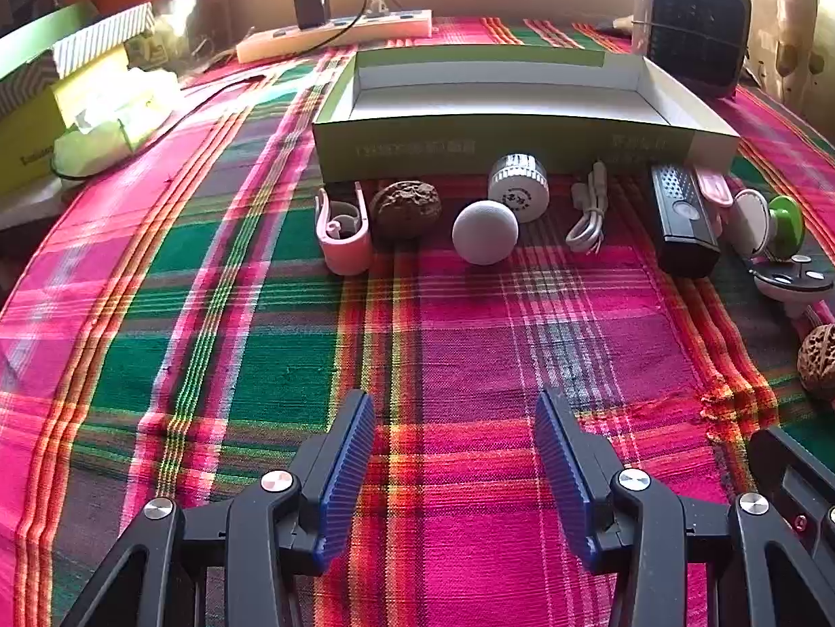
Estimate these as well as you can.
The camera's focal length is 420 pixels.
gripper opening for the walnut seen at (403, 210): 0.03 meters.
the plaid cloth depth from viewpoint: 0.15 meters.
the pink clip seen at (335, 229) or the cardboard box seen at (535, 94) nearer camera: The pink clip.
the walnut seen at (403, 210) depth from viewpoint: 0.16 meters.
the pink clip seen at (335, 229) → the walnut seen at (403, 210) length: 0.03 meters.
